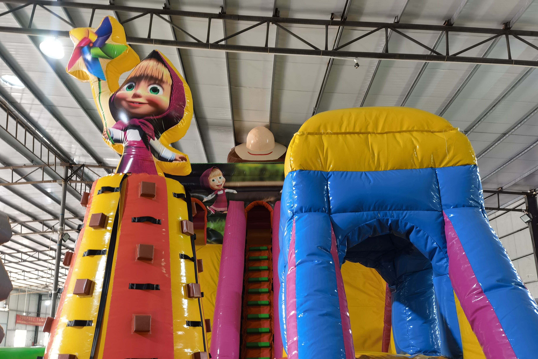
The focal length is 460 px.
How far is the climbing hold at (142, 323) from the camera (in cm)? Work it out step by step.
Edge pixels: (132, 323), (150, 323)
Real span ≈ 15.7 cm
Span in pixels = 150 − 132 = 18 px
Distance from the camera = focal length × real span / span in pixels = 460 × 15.7 / 18 = 401.2 cm
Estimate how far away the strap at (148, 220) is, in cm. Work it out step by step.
Edge pixels: (131, 218), (161, 221)
Real span ≈ 27.7 cm
Span in pixels = √((161 − 131)² + (221 − 218)²) = 30 px
Distance from the camera = focal length × real span / span in pixels = 460 × 27.7 / 30 = 424.7 cm
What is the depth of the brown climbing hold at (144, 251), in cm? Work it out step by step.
Edge pixels: (136, 252), (153, 252)
Real span ≈ 15.5 cm
Span in pixels = 153 − 136 = 17 px
Distance from the camera = focal length × real span / span in pixels = 460 × 15.5 / 17 = 419.4 cm
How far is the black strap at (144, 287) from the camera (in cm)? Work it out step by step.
Edge pixels: (128, 286), (159, 286)
Real span ≈ 27.5 cm
Span in pixels = 159 − 128 = 31 px
Distance from the camera = focal length × real span / span in pixels = 460 × 27.5 / 31 = 408.1 cm
